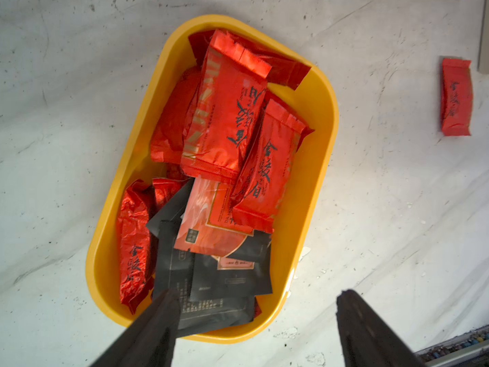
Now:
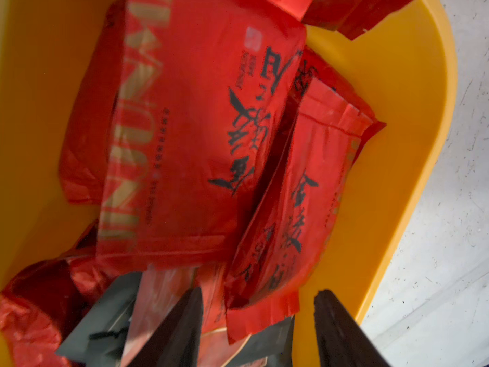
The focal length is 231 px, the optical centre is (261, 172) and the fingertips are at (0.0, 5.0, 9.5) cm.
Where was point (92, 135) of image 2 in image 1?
[175, 121]
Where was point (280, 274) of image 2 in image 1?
[259, 188]
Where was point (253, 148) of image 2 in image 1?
[246, 126]
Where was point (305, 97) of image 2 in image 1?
[267, 106]
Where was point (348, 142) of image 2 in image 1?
[292, 133]
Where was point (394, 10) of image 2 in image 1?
[304, 76]
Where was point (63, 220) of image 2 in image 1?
[149, 166]
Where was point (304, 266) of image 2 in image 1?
[272, 193]
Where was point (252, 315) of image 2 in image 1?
[246, 213]
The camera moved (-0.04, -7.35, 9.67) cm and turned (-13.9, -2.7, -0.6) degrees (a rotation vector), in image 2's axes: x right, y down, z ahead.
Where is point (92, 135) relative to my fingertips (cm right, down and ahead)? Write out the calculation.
In image 1: (175, 121)
Lens distortion: small
Corrected for the turn = (175, 121) rotated by (13.9, 2.7, 0.6) degrees = (181, 58)
Shift in x = 181 - 92 = 89 px
Pixels from centre = 181 - 261 = -80 px
Depth = (focal length · move right - pixels from centre · move ahead) / shift = (231 · (-0.04) - (-80) · 9.67) / 89 = (-9.24 - (-773.6)) / 89 = 764.36 / 89 = 8.6 cm
Right of the camera = (x - centre x) · depth / focal length = (92 - 261) · 8.6 / 231 = -6.3 cm
Down from the camera = (y - centre y) · depth / focal length = (135 - 172) · 8.6 / 231 = -1.4 cm
Offset = (right, down, depth) - fingertips = (-6.3, -1.4, 8.6) - (0.0, 5.0, 9.5) = (-6.3, -6.4, -0.9) cm
Between the fingers? no
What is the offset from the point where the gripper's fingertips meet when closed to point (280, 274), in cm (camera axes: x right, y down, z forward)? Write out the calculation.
In image 1: (259, 188)
Lens distortion: small
Corrected for the turn = (259, 188) rotated by (13.9, 2.7, 0.6) degrees = (270, 132)
Shift in y = 132 - 274 = -142 px
Pixels from centre = 132 - 172 = -40 px
Depth = (focal length · move down - pixels from centre · move ahead) / shift = (231 · (-7.35) - (-40) · 9.67) / (-142) = (-1697.85 - (-386.8)) / (-142) = -1311.05 / (-142) = 9.2 cm
Right of the camera ≈ 0.7 cm
Down from the camera ≈ 3.8 cm
Offset = (right, down, depth) - fingertips = (0.7, 3.8, 9.2) - (0.0, 5.0, 9.5) = (0.7, -1.2, -0.3) cm
Between the fingers? maybe
